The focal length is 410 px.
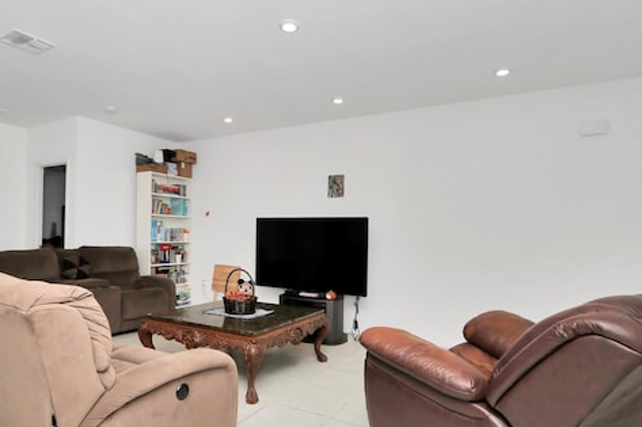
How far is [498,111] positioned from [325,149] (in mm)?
1799

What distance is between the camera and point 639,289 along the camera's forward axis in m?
3.48

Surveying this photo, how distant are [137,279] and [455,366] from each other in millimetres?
4069

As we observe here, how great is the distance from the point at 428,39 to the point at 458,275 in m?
2.21

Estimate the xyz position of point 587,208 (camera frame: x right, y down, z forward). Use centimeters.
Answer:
(224, -4, 364)

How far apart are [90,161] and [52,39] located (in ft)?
7.00

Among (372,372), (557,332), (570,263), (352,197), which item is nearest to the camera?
(557,332)

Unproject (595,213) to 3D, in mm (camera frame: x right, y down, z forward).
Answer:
(2293, 7, 3614)

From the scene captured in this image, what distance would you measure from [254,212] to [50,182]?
2.91 m

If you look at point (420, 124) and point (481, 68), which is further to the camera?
point (420, 124)

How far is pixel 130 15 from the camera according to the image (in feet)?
8.09

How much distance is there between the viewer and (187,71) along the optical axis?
10.9 ft

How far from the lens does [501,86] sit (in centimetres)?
371

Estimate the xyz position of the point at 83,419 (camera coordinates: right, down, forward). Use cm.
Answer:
(-80, 70, 130)

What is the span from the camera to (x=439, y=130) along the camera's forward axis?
13.8ft

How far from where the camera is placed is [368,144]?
4523 millimetres

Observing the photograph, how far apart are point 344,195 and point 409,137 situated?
0.92 m

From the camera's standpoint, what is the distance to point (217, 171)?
17.9 ft

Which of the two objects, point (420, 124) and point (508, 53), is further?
point (420, 124)

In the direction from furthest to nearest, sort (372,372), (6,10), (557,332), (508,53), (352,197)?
(352,197) > (508,53) > (6,10) > (372,372) > (557,332)

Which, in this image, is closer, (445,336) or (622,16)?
(622,16)

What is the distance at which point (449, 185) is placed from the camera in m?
4.14

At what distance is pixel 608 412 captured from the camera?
142 cm
